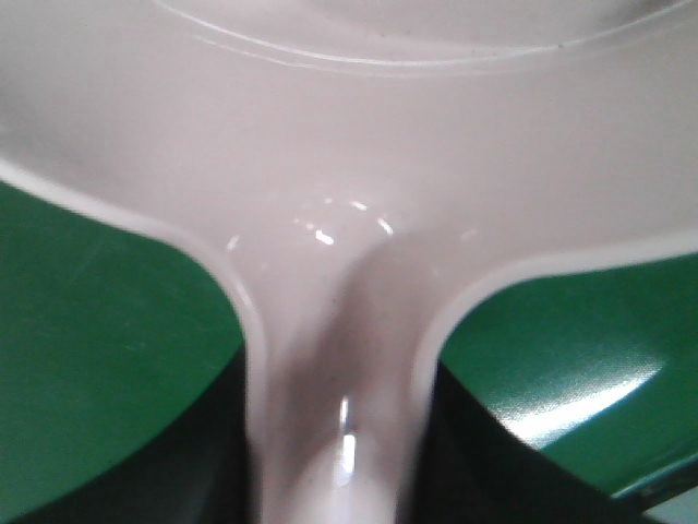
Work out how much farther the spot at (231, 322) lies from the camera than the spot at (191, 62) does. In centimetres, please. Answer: 6.5
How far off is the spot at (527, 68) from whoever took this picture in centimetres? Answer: 12.7
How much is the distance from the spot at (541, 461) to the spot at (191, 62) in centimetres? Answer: 11.0
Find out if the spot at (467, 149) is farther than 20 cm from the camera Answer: No.
